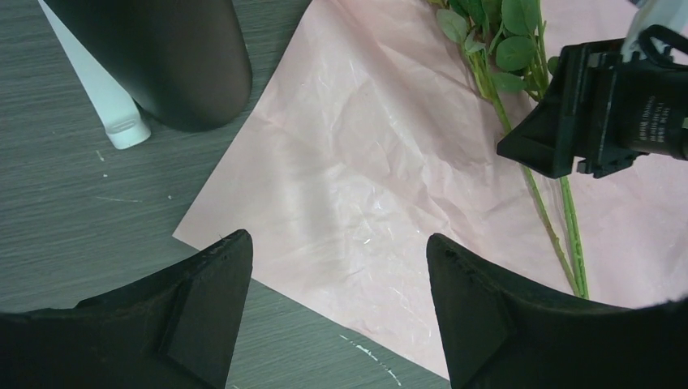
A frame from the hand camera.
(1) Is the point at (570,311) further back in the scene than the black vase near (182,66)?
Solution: nope
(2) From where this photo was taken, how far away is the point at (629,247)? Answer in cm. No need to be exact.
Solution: 39 centimetres
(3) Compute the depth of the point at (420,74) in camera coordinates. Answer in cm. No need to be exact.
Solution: 35 centimetres
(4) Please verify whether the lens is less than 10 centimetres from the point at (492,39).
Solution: nope
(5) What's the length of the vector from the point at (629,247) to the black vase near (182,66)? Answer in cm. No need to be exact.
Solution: 48 centimetres
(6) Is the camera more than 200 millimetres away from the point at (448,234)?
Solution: yep
